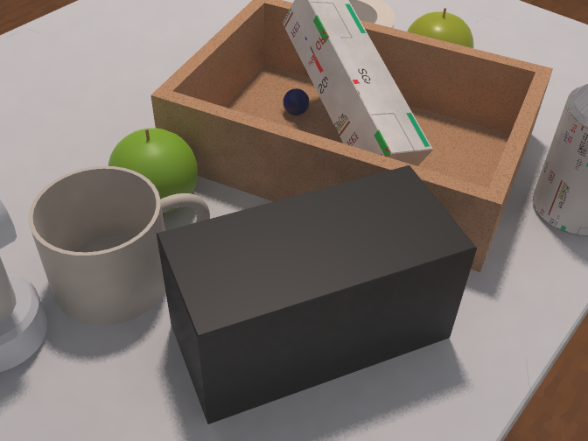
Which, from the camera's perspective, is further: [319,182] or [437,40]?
[437,40]

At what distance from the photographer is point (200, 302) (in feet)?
1.361

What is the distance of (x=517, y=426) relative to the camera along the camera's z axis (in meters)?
1.438

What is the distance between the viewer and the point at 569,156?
0.556 m

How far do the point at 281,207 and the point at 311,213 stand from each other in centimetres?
2.1

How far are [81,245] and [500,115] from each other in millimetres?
405

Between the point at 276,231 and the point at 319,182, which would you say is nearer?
the point at 276,231

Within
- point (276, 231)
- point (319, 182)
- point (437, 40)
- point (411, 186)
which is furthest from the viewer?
point (437, 40)

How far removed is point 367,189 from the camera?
1.600ft

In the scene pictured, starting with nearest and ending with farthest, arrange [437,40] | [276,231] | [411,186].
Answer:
[276,231] < [411,186] < [437,40]

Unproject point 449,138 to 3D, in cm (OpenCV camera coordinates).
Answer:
(15.0, -7.9, 68.4)

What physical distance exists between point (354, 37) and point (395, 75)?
96 millimetres

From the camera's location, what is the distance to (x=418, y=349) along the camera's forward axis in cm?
51.3

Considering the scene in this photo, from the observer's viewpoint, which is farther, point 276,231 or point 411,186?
point 411,186

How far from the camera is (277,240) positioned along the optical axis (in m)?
0.452

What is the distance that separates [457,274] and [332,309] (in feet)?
0.297

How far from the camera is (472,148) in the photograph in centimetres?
67.4

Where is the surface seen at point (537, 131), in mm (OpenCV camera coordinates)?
(241, -88, 700)

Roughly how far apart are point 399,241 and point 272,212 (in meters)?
0.085

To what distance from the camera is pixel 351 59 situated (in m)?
0.605

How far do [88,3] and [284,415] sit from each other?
60.1 cm

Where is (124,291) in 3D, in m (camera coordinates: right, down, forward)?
(-0.120, 0.051, 0.503)

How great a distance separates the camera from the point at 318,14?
2.034 ft
